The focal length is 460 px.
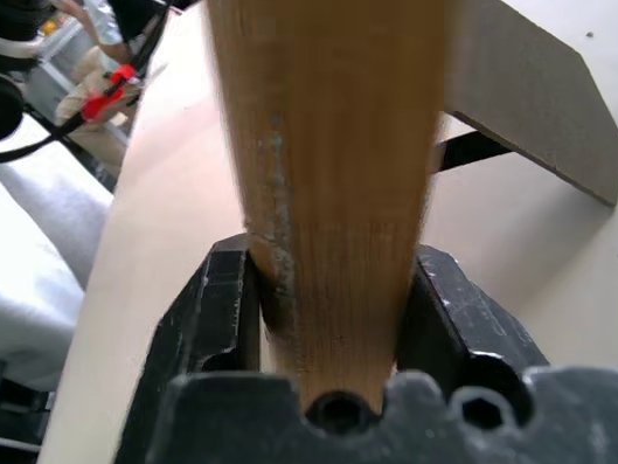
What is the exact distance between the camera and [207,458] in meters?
0.050

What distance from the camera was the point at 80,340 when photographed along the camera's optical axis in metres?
0.253

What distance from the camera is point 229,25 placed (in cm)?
6.3

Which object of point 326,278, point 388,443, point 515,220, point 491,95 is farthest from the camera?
point 515,220

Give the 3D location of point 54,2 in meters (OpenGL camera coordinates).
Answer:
(-0.171, 0.154, -0.301)

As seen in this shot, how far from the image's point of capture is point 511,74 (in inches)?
4.83

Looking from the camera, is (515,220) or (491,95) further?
(515,220)

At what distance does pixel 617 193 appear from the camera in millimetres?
146

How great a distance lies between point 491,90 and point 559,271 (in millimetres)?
62

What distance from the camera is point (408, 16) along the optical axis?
0.062 meters

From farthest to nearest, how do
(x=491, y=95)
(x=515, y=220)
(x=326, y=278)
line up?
(x=515, y=220)
(x=491, y=95)
(x=326, y=278)

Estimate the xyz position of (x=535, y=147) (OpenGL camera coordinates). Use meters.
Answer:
(0.057, 0.021, -0.119)

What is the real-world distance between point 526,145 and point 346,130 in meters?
0.068

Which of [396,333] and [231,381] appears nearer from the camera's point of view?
[231,381]

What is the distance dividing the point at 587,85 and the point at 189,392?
0.507 feet

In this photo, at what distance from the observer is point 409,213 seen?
6.5 centimetres

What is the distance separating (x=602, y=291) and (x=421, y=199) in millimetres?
95

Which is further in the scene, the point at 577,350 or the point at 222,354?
the point at 577,350

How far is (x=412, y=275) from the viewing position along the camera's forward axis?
0.257ft

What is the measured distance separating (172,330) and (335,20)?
4.8 centimetres

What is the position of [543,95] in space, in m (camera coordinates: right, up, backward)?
(0.066, 0.038, -0.132)

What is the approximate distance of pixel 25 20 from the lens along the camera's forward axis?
0.944ft

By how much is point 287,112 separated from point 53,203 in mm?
671
